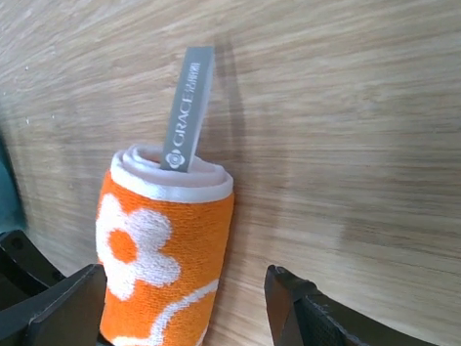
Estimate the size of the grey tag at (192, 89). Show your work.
Physical size ≈ 5.6 cm
Opposite edges: (175, 170), (202, 46)
Size in pixels = √((202 − 175)² + (170 − 46)²) = 127 px
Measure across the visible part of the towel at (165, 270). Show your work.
Physical size ≈ 5.9 cm
Opposite edges: (98, 258), (217, 280)
Size in pixels = √((217 − 98)² + (280 − 258)²) = 121 px
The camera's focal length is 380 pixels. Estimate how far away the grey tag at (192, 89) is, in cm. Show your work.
Depth = focal length × physical size / size in pixels = 380 × 5.6 / 127 = 16.8 cm
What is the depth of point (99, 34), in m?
0.246
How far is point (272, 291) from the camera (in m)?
0.145
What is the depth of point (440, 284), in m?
0.129
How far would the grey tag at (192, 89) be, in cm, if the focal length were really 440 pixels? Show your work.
Depth = focal length × physical size / size in pixels = 440 × 5.6 / 127 = 19.4 cm
